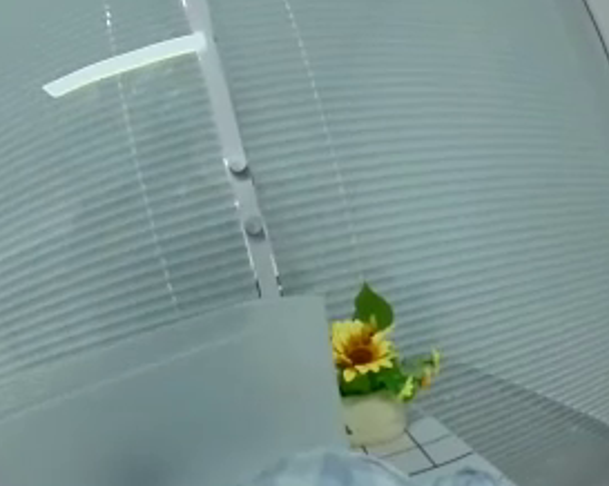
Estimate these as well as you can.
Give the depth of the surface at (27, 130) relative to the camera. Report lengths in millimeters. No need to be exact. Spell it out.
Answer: five hundred fifty-five millimetres
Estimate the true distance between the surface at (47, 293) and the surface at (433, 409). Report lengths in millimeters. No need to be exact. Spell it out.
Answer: seven hundred eighty-two millimetres
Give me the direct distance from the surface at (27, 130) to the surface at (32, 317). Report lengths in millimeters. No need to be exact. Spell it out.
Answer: three hundred sixty-one millimetres
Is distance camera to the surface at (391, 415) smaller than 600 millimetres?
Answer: yep
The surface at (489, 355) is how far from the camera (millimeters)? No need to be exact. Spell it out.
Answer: six hundred forty-seven millimetres
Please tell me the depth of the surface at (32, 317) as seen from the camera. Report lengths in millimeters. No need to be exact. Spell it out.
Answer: five hundred twelve millimetres
